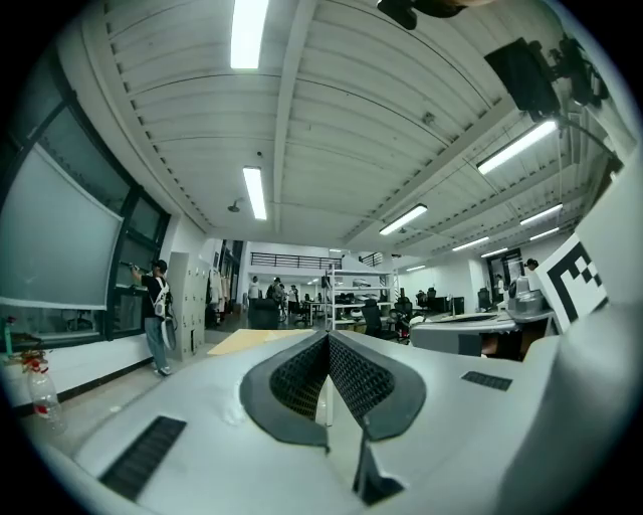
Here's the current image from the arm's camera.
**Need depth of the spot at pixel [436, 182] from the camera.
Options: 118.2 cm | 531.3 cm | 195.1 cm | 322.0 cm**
195.1 cm

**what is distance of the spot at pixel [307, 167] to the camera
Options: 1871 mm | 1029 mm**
1871 mm

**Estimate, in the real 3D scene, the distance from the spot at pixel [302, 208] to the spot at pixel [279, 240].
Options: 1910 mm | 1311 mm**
1311 mm

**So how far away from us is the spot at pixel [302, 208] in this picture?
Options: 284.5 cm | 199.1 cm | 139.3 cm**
284.5 cm

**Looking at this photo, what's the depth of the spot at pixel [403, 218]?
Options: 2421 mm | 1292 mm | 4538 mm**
2421 mm

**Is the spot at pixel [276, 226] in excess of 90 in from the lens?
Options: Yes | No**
Yes

